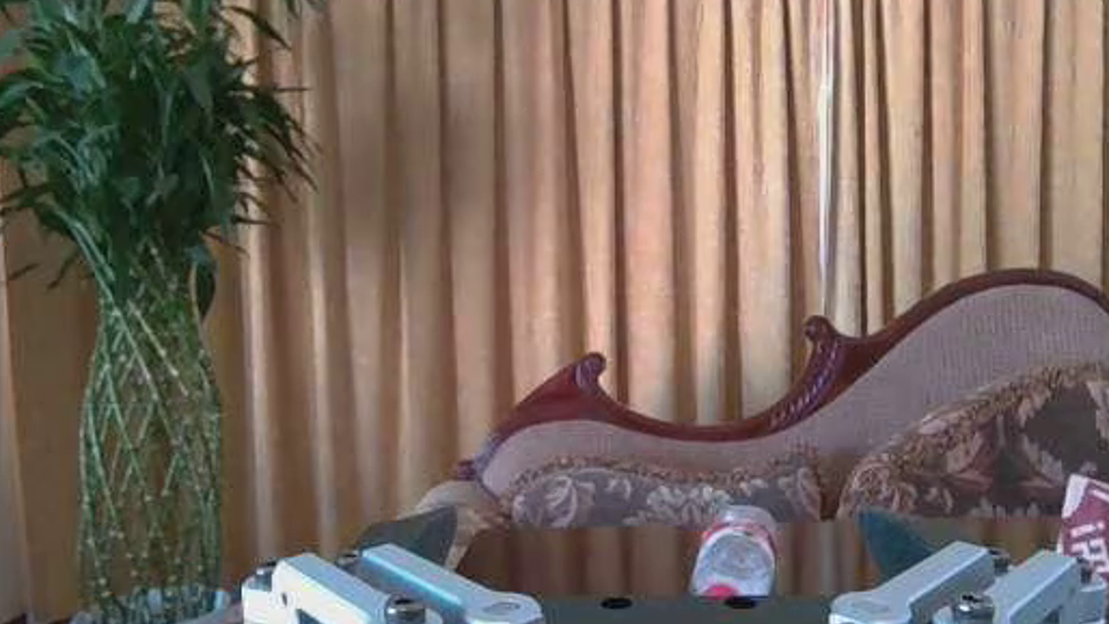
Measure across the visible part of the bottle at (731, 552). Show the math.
True span ≈ 6.7 cm
Opposite edges: (697, 552), (777, 552)
Span in pixels = 777 - 697 = 80 px
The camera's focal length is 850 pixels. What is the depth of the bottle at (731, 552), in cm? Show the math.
Distance = focal length × true span / span in pixels = 850 × 6.7 / 80 = 71.2 cm
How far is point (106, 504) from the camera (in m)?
1.866
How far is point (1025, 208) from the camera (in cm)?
263.2
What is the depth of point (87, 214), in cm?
182.4
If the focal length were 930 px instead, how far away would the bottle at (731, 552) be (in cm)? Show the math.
Distance = focal length × true span / span in pixels = 930 × 6.7 / 80 = 77.9 cm
